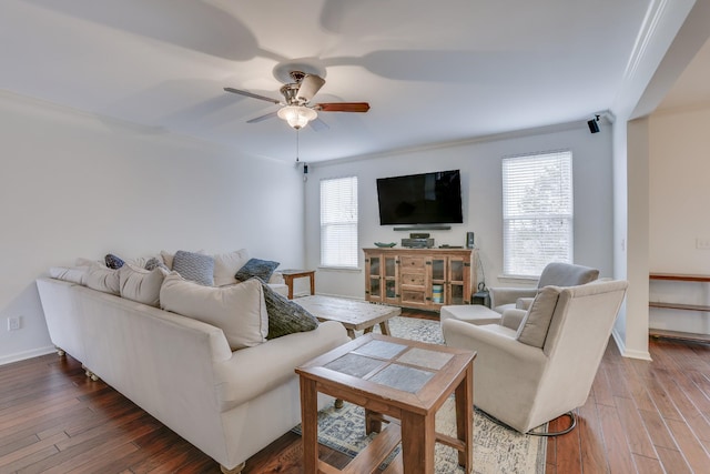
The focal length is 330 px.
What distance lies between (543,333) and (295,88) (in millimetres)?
2451

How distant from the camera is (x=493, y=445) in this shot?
178 cm

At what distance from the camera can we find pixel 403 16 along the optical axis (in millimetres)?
2023

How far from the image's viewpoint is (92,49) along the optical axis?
2316mm

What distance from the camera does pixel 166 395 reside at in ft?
5.86

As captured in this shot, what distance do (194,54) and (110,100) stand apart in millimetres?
1463

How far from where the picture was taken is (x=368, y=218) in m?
5.60

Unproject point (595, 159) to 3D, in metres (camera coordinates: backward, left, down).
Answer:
(-3.91, -2.88, -0.93)

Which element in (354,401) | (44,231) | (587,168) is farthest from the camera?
(587,168)

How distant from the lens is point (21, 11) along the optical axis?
193 centimetres

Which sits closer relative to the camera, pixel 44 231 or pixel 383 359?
pixel 383 359

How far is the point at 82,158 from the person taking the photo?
3.55m

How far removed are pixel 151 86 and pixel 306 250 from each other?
154 inches

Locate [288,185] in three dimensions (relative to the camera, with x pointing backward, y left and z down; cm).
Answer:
(-601, 121, -94)

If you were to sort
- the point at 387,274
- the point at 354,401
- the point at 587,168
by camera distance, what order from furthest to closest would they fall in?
the point at 387,274, the point at 587,168, the point at 354,401

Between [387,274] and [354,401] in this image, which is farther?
[387,274]

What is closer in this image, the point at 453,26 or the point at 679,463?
the point at 679,463

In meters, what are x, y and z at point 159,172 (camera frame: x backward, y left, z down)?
(-4.20, 2.51, -0.83)

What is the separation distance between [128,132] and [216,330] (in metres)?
3.58

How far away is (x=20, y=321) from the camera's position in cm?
317

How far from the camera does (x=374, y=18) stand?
204 centimetres

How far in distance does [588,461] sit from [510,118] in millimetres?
3372

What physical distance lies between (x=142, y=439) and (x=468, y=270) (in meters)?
3.70
